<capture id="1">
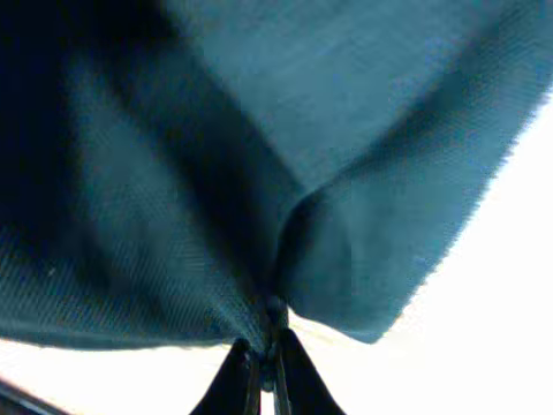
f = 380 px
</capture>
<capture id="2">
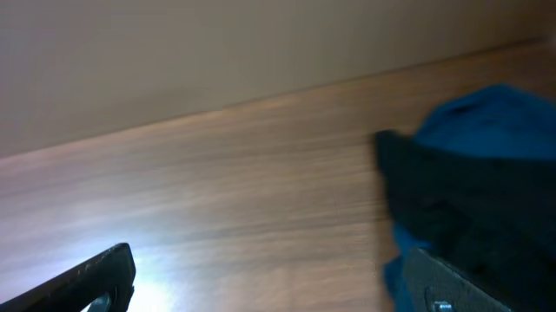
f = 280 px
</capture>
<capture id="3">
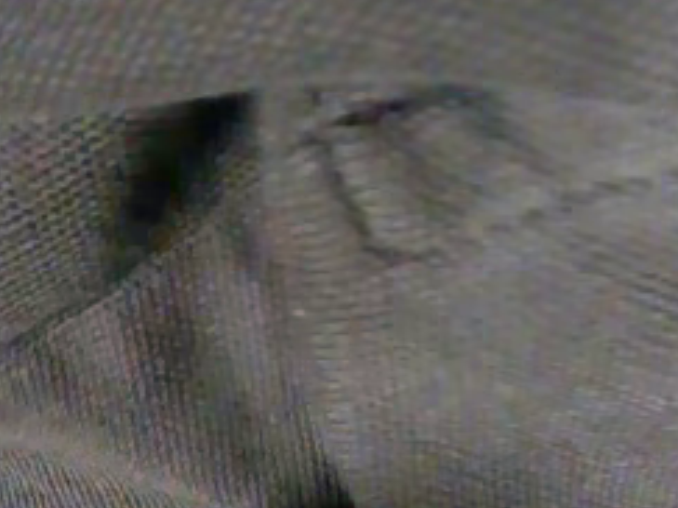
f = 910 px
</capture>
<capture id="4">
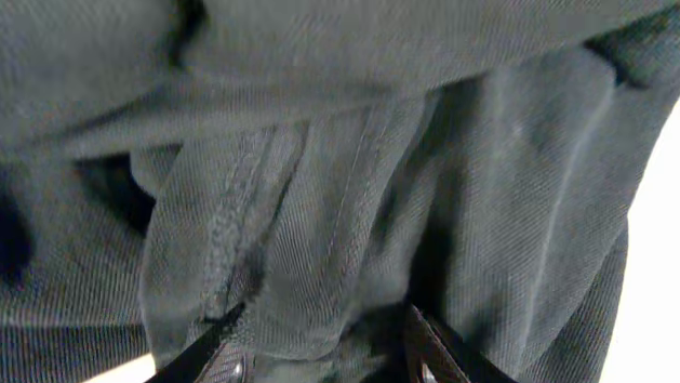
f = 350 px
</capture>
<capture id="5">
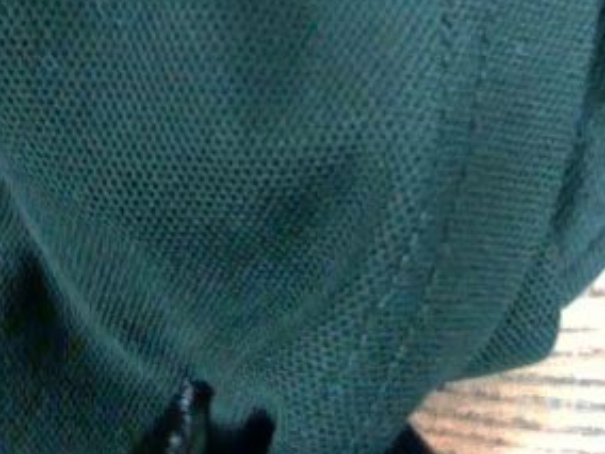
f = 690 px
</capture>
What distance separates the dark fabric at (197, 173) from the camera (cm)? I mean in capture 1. 11.7 cm
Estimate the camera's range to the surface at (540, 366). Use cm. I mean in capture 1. 11.7 cm
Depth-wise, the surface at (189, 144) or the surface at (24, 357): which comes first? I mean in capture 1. the surface at (189, 144)
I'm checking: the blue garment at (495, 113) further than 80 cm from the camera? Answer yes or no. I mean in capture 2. no
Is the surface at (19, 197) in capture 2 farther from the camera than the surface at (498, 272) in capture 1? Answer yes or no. yes
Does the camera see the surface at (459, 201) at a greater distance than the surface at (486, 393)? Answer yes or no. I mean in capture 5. no
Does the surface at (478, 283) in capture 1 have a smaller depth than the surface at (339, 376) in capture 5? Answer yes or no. no
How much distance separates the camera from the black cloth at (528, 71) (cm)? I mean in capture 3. 6.7 cm
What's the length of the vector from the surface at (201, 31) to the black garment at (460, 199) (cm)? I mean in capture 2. 37.9 cm
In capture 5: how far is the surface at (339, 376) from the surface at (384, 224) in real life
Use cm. 1.7 cm
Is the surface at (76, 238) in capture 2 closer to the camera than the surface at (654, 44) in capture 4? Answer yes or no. no
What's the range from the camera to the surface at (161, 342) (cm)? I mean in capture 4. 8.6 cm
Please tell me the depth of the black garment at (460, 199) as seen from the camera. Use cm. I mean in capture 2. 31.7 cm
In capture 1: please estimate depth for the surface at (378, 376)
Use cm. 14.2 cm
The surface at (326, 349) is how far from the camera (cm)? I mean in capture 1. 14.4 cm
